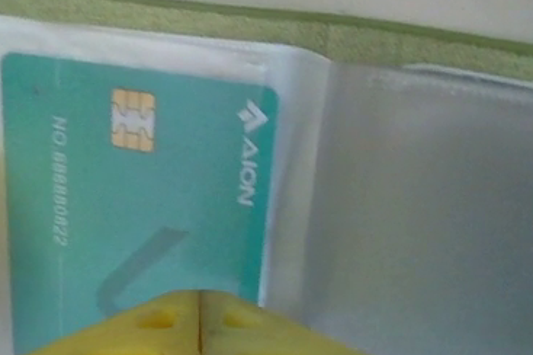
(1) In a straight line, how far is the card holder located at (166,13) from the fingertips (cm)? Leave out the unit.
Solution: 5.7
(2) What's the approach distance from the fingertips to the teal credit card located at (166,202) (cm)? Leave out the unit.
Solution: 2.1
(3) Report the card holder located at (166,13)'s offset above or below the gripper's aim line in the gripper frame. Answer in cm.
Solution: up by 4.0
